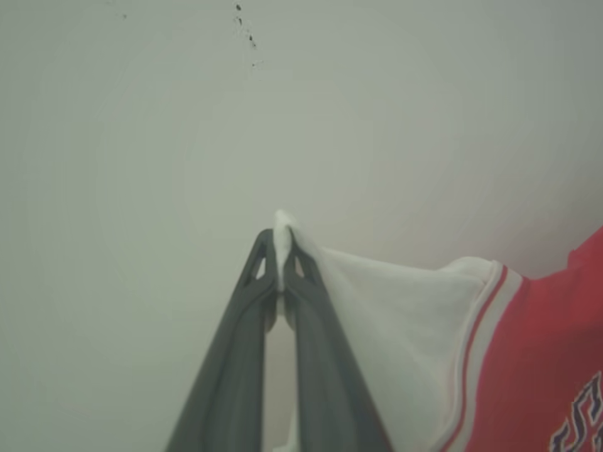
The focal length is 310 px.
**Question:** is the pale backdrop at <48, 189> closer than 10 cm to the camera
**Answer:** No.

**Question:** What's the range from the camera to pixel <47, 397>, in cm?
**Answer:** 23.5 cm.

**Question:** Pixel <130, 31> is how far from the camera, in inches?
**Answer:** 11.1 in.

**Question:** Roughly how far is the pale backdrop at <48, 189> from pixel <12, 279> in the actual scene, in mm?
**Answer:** 85 mm.

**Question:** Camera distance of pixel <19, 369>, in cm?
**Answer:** 23.1 cm.

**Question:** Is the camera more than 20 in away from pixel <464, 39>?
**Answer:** No.

